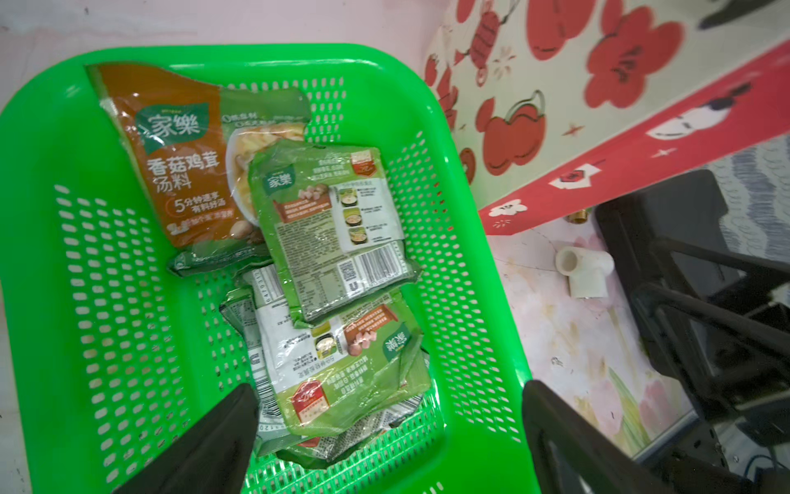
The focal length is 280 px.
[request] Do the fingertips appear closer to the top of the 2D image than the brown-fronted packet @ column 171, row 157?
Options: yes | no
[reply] no
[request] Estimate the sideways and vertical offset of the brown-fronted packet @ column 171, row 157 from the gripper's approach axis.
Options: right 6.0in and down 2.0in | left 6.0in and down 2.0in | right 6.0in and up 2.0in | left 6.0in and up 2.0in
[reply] left 6.0in and up 2.0in
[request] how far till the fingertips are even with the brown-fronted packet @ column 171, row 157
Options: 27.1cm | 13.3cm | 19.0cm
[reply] 13.3cm
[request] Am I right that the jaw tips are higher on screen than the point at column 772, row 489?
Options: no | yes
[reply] yes
